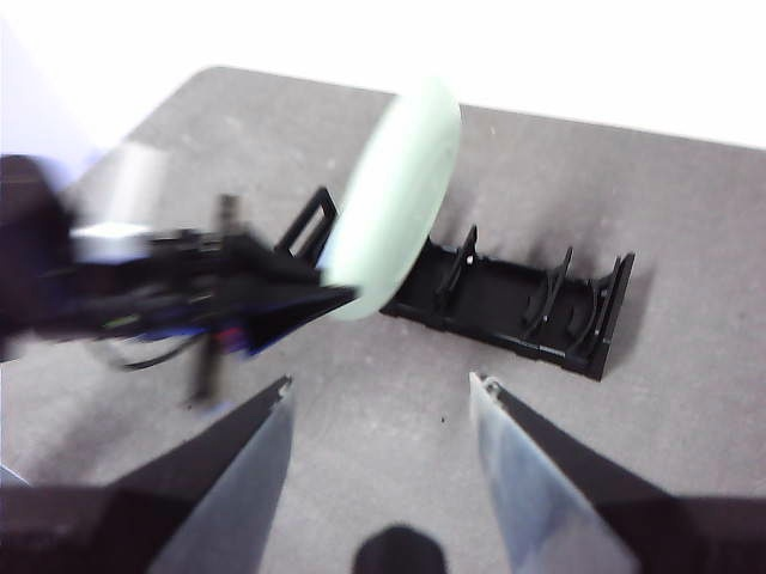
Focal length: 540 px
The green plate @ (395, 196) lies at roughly 39.9 cm from the camera.
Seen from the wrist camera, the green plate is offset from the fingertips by 0.3 cm right.
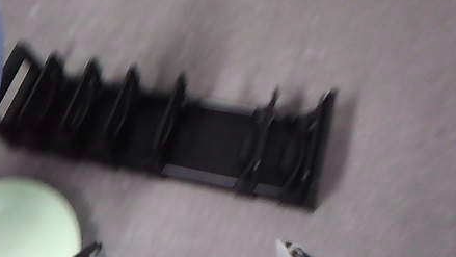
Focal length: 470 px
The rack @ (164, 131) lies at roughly 56.8 cm from the camera.
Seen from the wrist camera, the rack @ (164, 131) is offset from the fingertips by 4.1 cm left.
